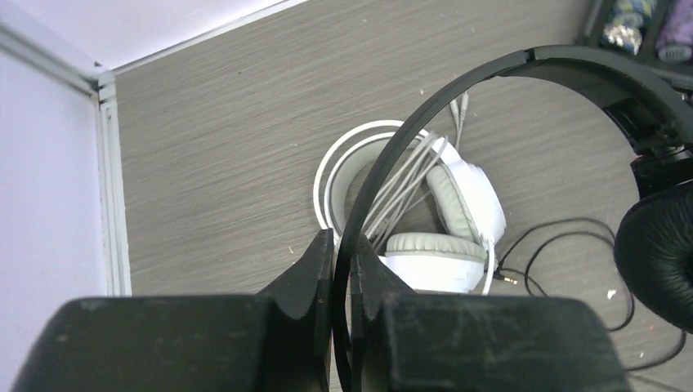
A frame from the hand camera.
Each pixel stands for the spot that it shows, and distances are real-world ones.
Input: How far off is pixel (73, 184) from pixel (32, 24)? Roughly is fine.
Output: 23 cm
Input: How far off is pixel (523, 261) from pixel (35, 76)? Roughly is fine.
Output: 74 cm
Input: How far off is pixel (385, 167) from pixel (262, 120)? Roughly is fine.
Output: 43 cm
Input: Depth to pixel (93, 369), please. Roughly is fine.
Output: 3 cm
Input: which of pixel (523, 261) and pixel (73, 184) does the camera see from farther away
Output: pixel (73, 184)
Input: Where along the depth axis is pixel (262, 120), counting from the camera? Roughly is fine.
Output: 51 cm
